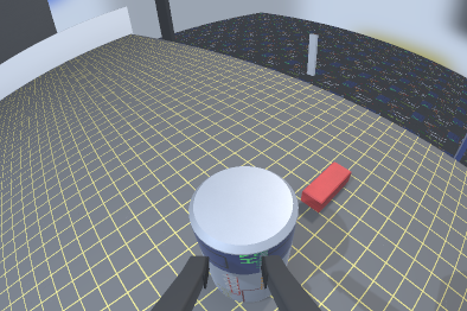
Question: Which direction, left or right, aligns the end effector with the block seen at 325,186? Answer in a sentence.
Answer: The block seen at 325,186 lies to the gripper's right.

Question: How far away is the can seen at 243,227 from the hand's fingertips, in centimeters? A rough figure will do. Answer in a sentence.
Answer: The gap between the jaw tips and the can seen at 243,227 is about 2 cm.

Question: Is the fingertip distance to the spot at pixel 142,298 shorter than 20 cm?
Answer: Yes.

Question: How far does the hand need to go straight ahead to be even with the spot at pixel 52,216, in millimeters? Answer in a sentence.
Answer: To be level with the spot at pixel 52,216, the gripper must still advance 167 mm.

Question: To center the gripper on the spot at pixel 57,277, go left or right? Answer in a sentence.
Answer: To bring the tool in line with the spot at pixel 57,277, nudge it left.

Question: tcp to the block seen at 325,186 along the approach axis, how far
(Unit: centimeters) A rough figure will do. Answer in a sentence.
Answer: Measured along the approach axis, the fingertips are short of the block seen at 325,186 by 15 cm.

